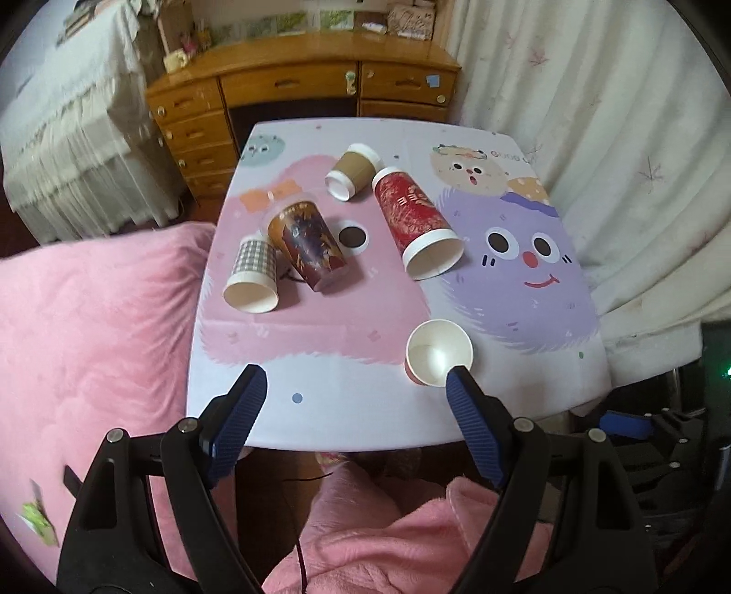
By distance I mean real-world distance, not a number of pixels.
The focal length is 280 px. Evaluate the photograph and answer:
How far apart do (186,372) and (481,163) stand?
795 millimetres

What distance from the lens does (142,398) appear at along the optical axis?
0.431m

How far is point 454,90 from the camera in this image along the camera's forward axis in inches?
31.91

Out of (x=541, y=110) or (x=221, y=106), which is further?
(x=221, y=106)

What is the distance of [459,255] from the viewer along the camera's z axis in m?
0.385

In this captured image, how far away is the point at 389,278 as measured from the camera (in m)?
0.409

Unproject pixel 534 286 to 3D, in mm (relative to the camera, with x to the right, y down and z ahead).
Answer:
(300, -3, 412)

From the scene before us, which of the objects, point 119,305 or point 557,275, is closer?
point 557,275

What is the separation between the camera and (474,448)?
0.083 meters

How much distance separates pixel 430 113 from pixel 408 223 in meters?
0.831

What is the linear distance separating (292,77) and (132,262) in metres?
0.784

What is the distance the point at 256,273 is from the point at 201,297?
0.438 ft

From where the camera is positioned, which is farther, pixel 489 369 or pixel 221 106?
pixel 221 106

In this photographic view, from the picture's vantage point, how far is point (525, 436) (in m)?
0.068

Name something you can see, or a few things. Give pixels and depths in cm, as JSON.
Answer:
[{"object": "dark patterned cup", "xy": [307, 240], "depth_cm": 35.0}, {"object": "wooden desk", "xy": [297, 92], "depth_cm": 81.7}, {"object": "tall red cup", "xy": [415, 223], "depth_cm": 35.7}, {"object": "checked cup", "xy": [252, 275], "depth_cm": 32.6}, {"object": "table", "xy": [346, 411], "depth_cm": 32.7}, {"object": "brown cup", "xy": [352, 171], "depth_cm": 43.2}]

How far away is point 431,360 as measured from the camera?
1.170ft

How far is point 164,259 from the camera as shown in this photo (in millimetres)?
544

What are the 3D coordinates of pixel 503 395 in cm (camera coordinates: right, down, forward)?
(20.4, 14.9, 33.6)
